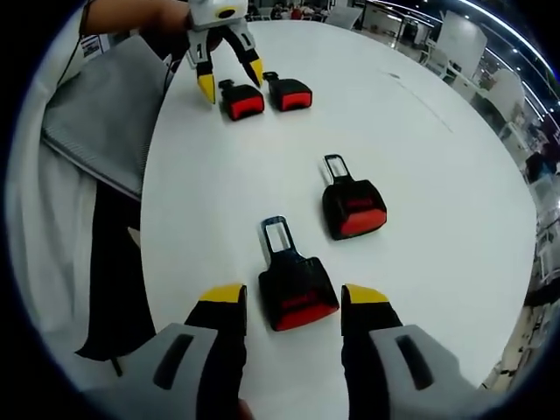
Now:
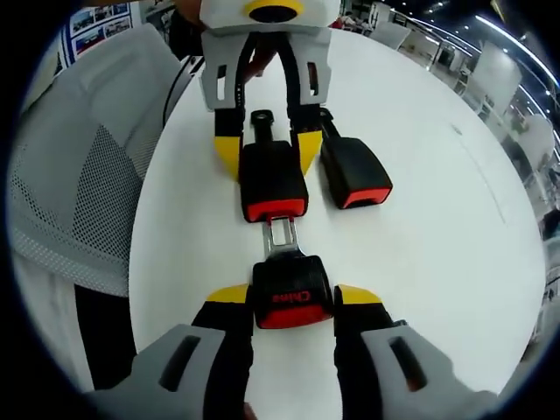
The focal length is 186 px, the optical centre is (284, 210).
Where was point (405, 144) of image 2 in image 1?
[335, 82]
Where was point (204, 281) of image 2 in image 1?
[193, 159]
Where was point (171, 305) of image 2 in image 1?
[169, 181]
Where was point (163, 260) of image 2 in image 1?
[165, 159]
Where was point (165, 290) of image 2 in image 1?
[166, 174]
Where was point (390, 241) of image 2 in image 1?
[320, 126]
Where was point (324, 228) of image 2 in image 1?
[269, 123]
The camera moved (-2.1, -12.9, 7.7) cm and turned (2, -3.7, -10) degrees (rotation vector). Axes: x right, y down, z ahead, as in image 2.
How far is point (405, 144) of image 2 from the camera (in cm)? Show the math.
Same point in image 1: (335, 82)
Lens distortion: too large to triangulate
Depth by eye ≈ 23.6 cm
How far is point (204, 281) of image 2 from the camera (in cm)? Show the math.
Same point in image 1: (193, 159)
Lens distortion: too large to triangulate
Depth by eye ≈ 13.3 cm
